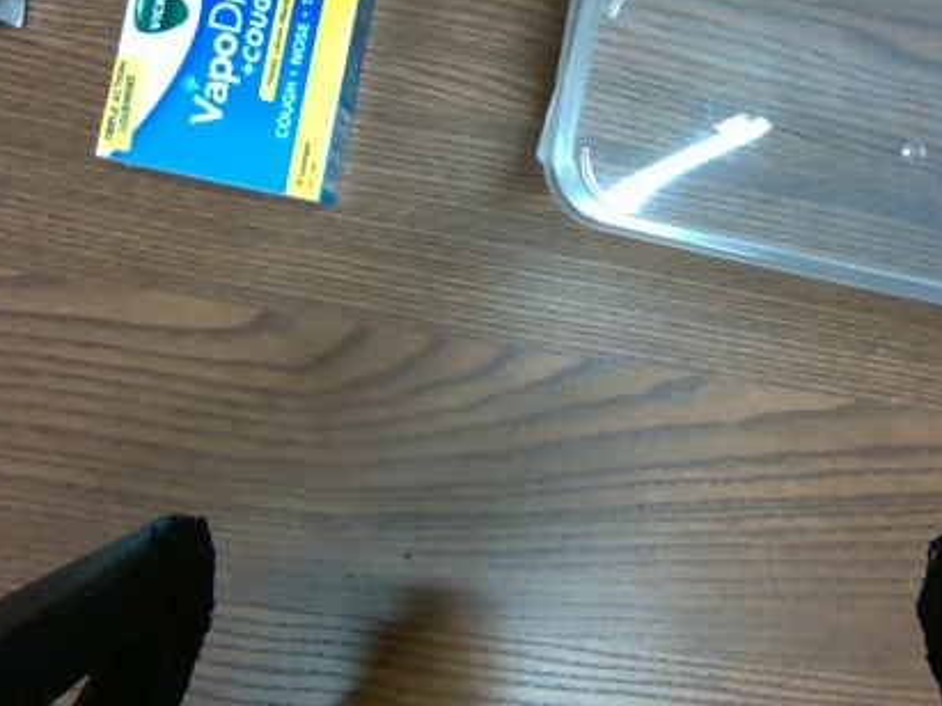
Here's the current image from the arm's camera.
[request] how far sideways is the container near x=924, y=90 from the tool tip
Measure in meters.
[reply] Right 0.158 meters
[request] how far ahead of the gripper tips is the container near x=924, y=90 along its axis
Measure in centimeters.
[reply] 25.9 centimeters
